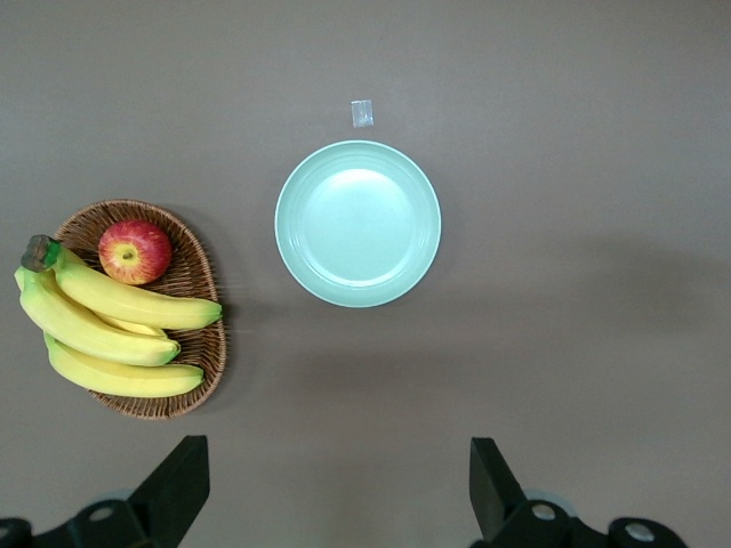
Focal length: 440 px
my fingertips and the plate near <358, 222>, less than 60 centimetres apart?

yes

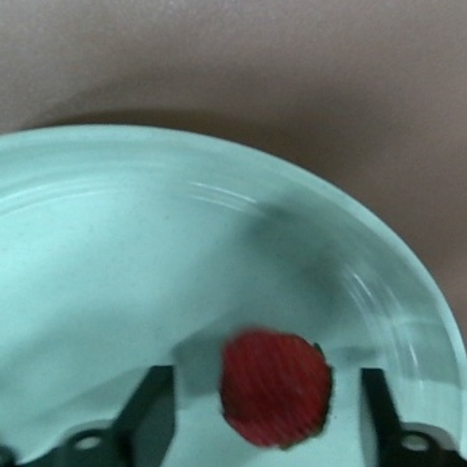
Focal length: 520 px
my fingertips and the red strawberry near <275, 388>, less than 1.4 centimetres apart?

no

